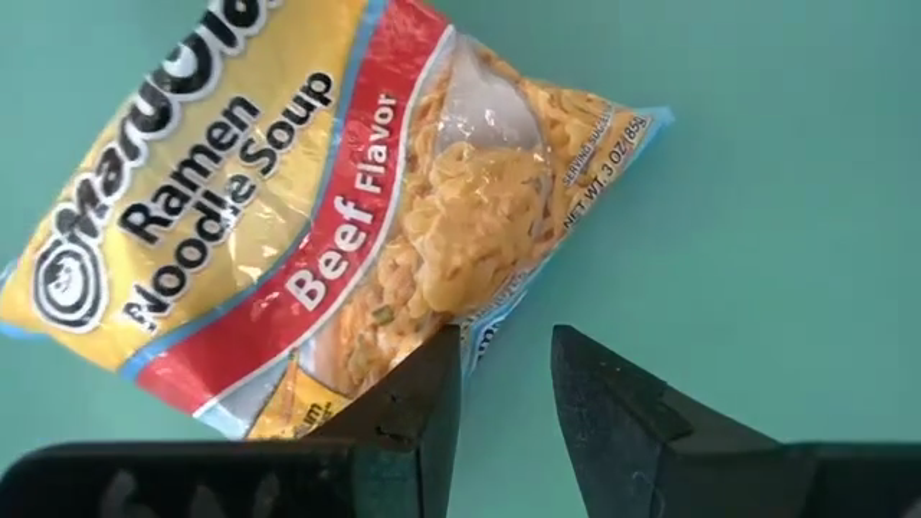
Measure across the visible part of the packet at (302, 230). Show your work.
Physical size ≈ 10.9 cm
Endpoints: (165, 402), (458, 35)
Size in pixels = sqrt((458 - 165)^2 + (402 - 35)^2) = 470 px
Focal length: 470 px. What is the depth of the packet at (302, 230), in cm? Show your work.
Distance = focal length * physical size / size in pixels = 470 * 10.9 / 470 = 10.9 cm
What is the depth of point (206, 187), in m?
0.106
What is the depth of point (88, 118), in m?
0.159
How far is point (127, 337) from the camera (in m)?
0.103
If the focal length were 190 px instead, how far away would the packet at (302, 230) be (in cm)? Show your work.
Distance = focal length * physical size / size in pixels = 190 * 10.9 / 470 = 4.4 cm
